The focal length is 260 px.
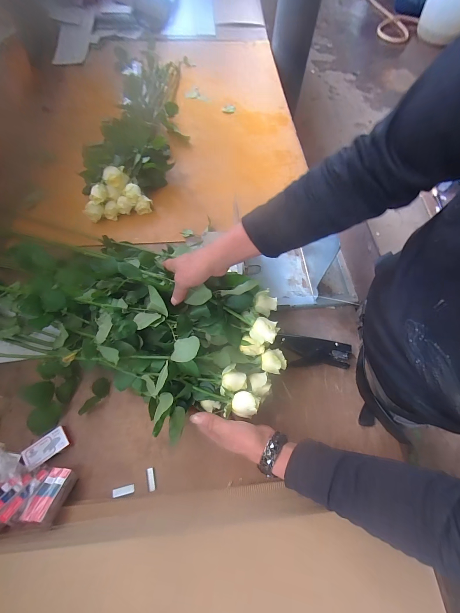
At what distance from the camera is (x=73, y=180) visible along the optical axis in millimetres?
734

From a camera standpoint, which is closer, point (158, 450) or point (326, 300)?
point (158, 450)

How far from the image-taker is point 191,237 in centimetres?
65.1

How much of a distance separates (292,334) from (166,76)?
1013mm

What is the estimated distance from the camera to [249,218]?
1.233 ft

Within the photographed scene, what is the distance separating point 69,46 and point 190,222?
0.889 m

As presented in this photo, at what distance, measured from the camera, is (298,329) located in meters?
0.570

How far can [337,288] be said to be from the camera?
61.4 cm

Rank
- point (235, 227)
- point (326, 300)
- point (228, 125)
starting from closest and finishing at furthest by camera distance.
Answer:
1. point (235, 227)
2. point (326, 300)
3. point (228, 125)

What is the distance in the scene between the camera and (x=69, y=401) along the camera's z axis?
1.626 ft

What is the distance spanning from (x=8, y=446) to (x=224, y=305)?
0.457 meters

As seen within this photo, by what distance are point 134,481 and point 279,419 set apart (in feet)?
0.916

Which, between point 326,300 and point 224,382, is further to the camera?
point 326,300

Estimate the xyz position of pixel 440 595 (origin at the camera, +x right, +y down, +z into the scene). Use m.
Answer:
(0.267, 0.367, 0.322)

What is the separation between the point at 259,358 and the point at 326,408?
179mm

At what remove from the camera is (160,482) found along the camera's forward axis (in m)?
0.448

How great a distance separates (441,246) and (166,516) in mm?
510

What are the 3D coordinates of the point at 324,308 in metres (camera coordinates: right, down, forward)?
(0.216, 0.006, 0.598)

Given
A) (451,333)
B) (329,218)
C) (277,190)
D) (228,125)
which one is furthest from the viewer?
(228,125)

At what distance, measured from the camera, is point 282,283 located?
0.604 meters

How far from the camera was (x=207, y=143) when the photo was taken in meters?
0.827

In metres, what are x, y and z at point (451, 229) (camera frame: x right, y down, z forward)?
(0.184, -0.064, 0.215)
